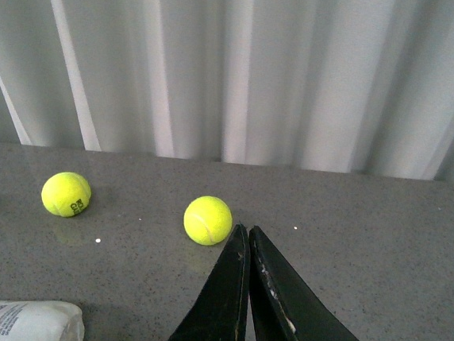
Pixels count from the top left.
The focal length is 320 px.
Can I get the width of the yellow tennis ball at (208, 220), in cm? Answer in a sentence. From the image, the width of the yellow tennis ball at (208, 220) is estimated at 6.5 cm.
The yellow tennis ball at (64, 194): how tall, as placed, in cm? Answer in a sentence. As it sits, the yellow tennis ball at (64, 194) is 6.2 cm tall.
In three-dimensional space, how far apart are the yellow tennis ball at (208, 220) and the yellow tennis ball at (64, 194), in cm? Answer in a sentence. The distance of the yellow tennis ball at (208, 220) from the yellow tennis ball at (64, 194) is about 22.2 cm.
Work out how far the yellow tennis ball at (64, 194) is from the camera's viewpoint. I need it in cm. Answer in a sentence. From the lens, the yellow tennis ball at (64, 194) is about 46.8 cm away.
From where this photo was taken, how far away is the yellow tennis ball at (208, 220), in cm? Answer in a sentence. The yellow tennis ball at (208, 220) appears at a camera distance of 41.9 cm.
